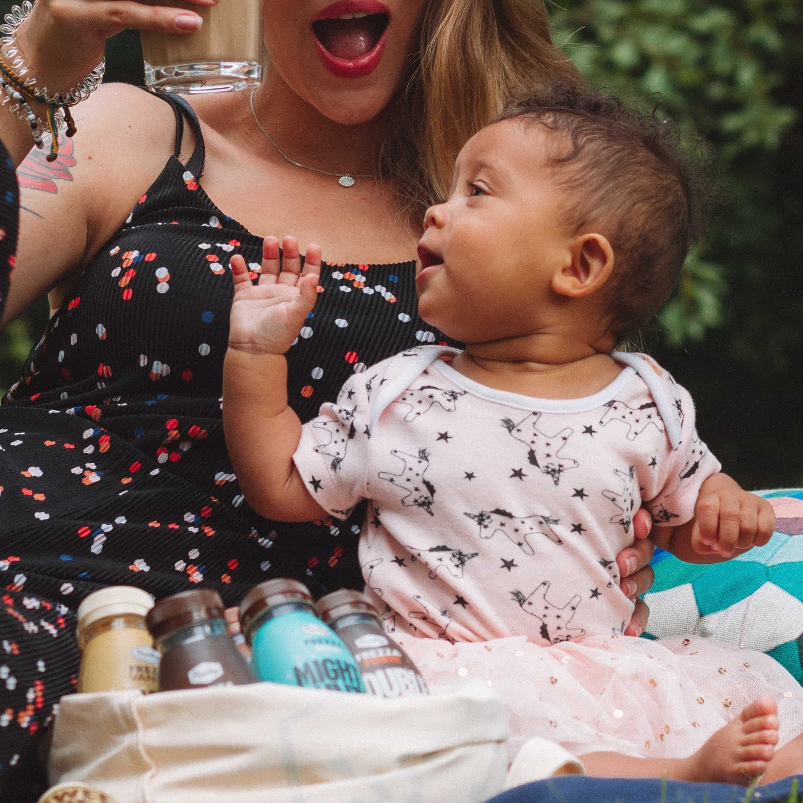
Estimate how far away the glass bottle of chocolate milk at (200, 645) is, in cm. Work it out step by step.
Opposite edges: (189, 589), (208, 687)
Physical size ≈ 12.1 cm
Apparent size = √((208 − 189)² + (687 − 589)²) = 100 px
Focal length ≈ 1660 px
Distance from the camera = focal length × physical size / apparent size = 1660 × 12.1 / 100 = 200.9 cm
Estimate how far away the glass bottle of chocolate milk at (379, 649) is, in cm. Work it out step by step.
Opposite edges: (336, 591), (402, 696)
Physical size ≈ 15.7 cm
Apparent size = √((402 − 336)² + (696 − 591)²) = 124 px
Distance from the camera = focal length × physical size / apparent size = 1660 × 15.7 / 124 = 210.2 cm
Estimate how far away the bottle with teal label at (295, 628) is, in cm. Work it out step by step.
Opposite edges: (271, 579), (348, 692)
Physical size ≈ 16.7 cm
Apparent size = √((348 − 271)² + (692 − 579)²) = 137 px
Distance from the camera = focal length × physical size / apparent size = 1660 × 16.7 / 137 = 202.4 cm
